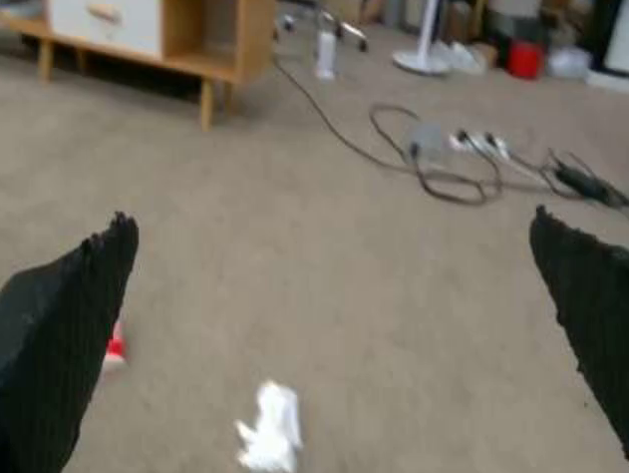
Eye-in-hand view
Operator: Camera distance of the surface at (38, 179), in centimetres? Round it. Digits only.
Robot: 125
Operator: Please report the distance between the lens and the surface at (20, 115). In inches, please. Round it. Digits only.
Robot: 62
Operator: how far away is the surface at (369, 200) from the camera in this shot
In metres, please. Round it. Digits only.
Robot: 1.43
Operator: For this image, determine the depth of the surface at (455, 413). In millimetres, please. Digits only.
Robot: 836
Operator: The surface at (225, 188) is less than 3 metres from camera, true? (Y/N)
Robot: Y
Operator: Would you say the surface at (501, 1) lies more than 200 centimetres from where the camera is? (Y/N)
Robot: Y
